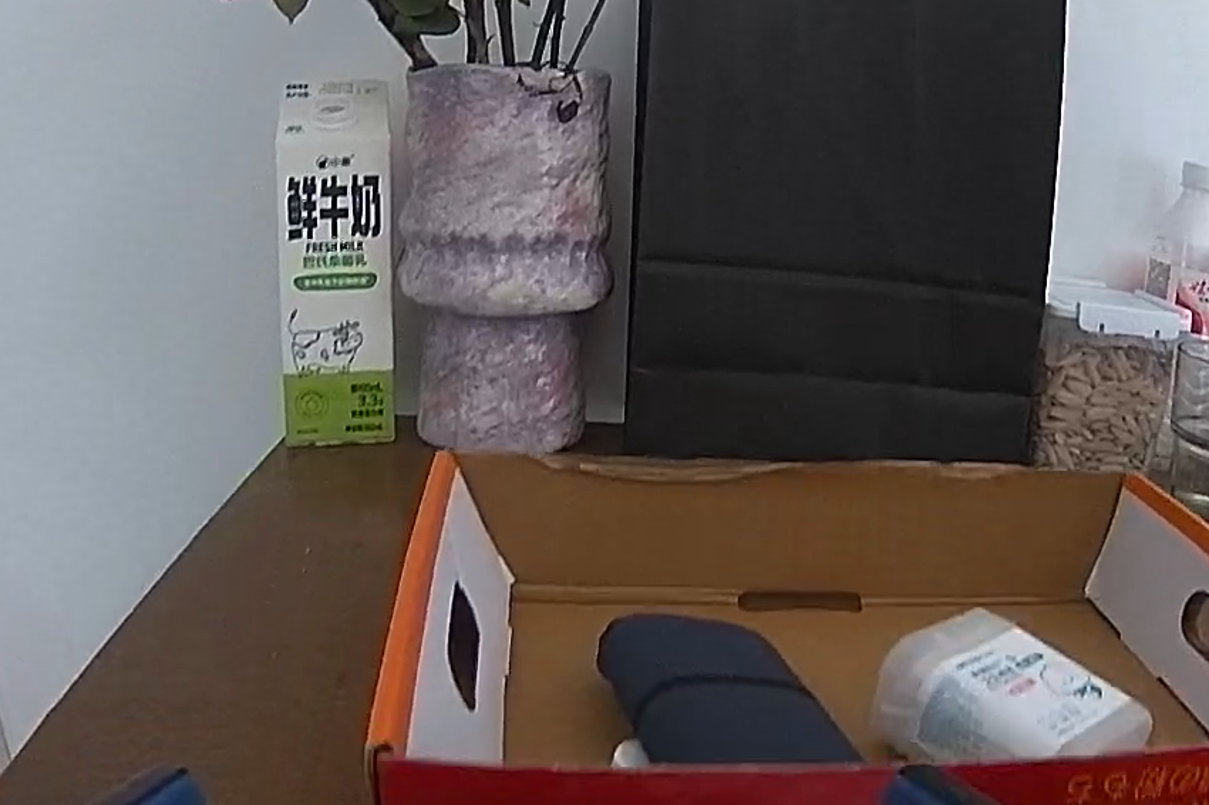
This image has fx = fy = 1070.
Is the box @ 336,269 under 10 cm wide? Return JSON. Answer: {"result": true}
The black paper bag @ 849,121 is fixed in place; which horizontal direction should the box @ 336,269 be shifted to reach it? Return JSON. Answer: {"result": "right"}
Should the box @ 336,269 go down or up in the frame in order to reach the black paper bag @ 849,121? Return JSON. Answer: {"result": "up"}
